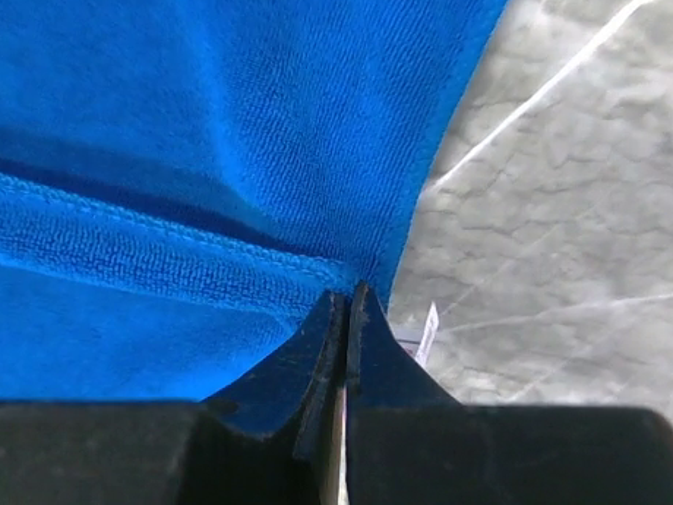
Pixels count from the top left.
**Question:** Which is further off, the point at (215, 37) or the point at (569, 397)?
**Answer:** point at (569, 397)

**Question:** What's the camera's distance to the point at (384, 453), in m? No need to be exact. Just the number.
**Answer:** 0.03

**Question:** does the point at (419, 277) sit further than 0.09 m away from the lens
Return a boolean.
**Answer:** true

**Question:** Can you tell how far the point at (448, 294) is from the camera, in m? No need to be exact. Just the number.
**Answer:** 0.18

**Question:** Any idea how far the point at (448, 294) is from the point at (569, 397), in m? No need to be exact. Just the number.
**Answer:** 0.06

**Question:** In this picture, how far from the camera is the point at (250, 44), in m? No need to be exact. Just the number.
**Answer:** 0.15

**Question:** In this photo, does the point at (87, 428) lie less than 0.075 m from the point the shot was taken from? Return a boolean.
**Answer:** true

